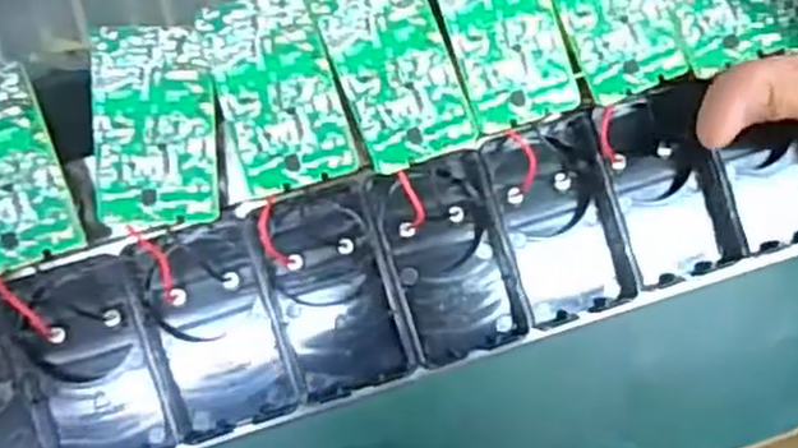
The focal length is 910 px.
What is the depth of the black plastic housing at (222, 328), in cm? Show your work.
Endpoints: (180, 228), (243, 424)
Physical span ≈ 7.2 cm
Span in pixels = √((243 - 180)² + (424 - 228)²) = 206 px
Distance = focal length × physical span / span in pixels = 910 × 7.2 / 206 = 31.8 cm
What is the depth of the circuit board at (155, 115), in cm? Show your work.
Endpoints: (151, 25), (156, 226)
Physical span ≈ 6.5 cm
Span in pixels = √((156 - 151)² + (226 - 25)²) = 201 px
Distance = focal length × physical span / span in pixels = 910 × 6.5 / 201 = 29.4 cm
